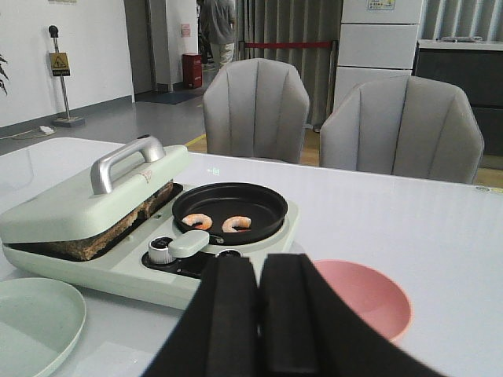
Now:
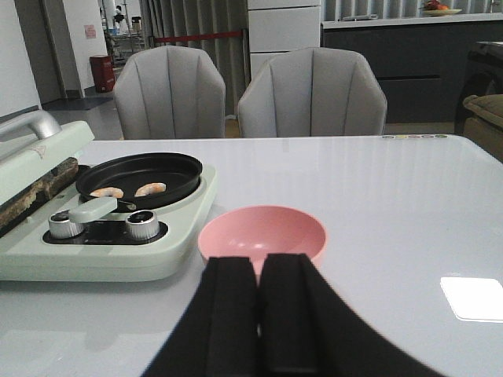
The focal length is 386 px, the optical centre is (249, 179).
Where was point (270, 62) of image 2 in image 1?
[360, 87]
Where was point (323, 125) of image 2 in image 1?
[409, 159]
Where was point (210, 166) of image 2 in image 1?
[293, 204]
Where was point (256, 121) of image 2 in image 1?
[338, 147]
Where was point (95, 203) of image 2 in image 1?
[191, 239]
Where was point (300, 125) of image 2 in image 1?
[384, 156]
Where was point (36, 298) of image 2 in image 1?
[128, 313]
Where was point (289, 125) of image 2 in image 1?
[372, 155]
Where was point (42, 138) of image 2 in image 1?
[148, 162]
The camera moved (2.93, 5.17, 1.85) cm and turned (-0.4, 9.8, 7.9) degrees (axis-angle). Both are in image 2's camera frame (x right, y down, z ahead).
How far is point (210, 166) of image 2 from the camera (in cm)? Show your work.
Match in image 1: (293, 204)
Lens distortion: small
Without the rotation = (293, 204) rotated by (0.4, -9.8, -7.9) degrees = (230, 199)
Disparity in y = 199 − 166 = 33 px
Pixels from centre = 199 − 179 = 20 px
Depth = (focal length × move down − pixels from centre × move ahead) / disparity = (386 × 5.17 − 20 × 1.85) / 33 = (1995.62 − 37) / 33 = 1958.62 / 33 = 59.4 cm
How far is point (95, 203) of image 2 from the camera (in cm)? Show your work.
Match in image 1: (191, 239)
Lens distortion: small
Without the rotation = (191, 239) rotated by (0.4, -9.8, -7.9) degrees = (130, 251)
Disparity in y = 251 − 203 = 48 px
Pixels from centre = 251 − 179 = 72 px
Depth = (focal length × move down − pixels from centre × move ahead) / disparity = (386 × 5.17 − 72 × 1.85) / 48 = (1995.62 − 133.2) / 48 = 1862.42 / 48 = 38.8 cm
